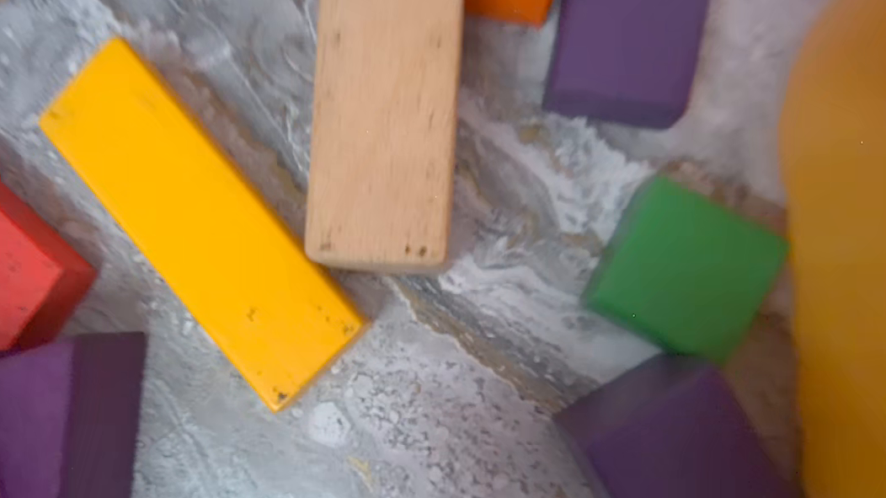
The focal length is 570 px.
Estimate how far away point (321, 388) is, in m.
0.15
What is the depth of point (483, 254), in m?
0.14
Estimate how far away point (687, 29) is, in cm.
11.9
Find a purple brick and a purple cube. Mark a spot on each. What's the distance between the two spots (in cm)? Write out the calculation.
Purple brick: at (677, 465), depth ≈ 10.7 cm
Purple cube: at (632, 18), depth ≈ 12.0 cm
Difference in the image plane ≈ 8.5 cm
Depth difference = 12.0 - 10.7 = 1.3 cm
Distance = √(difference in the image plane² + depth difference²) = √(8.5² + 1.3²) = 8.6 cm
